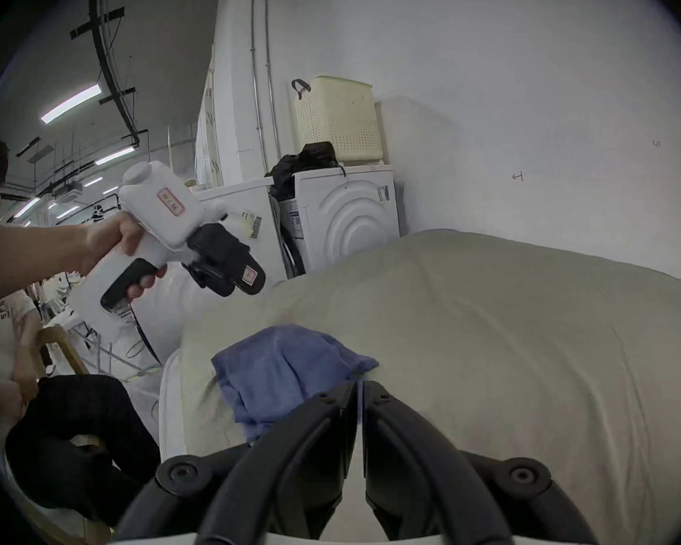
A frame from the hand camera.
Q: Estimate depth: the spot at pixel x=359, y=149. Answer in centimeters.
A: About 104.4 cm from the camera.
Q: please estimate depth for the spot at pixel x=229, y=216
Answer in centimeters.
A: Its depth is about 67.9 cm.
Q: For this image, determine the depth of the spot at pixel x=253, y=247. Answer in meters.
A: Approximately 0.743 m.
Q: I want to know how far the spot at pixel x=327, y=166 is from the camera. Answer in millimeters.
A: Depth: 888 mm.
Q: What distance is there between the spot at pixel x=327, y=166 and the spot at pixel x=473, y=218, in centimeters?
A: Approximately 69.7 cm.
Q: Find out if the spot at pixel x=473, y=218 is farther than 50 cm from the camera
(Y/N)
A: Y
